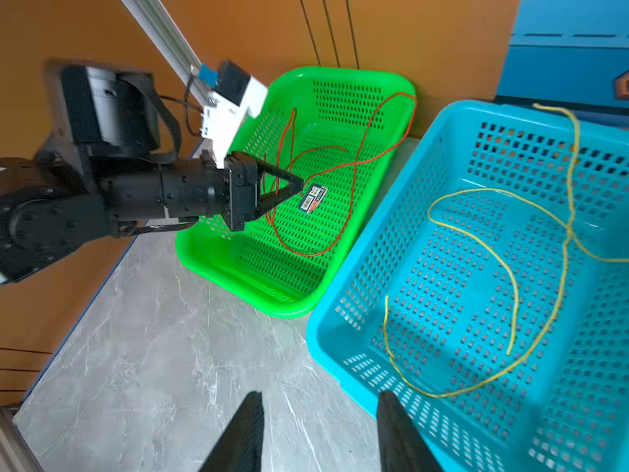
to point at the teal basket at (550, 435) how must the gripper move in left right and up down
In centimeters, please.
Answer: right: 21.2 cm; down: 18.2 cm
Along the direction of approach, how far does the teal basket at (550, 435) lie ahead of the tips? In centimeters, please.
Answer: 10.4 cm
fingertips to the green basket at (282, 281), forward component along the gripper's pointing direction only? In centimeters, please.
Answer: 31.9 cm
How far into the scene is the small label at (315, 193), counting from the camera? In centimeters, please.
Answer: 50.2 cm
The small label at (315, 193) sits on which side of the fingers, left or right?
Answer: left
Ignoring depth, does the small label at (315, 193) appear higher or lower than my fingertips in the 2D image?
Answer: higher
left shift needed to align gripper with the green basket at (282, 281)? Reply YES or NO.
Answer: YES
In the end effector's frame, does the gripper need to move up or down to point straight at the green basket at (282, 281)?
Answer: down
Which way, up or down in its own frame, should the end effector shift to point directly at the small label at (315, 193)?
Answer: down
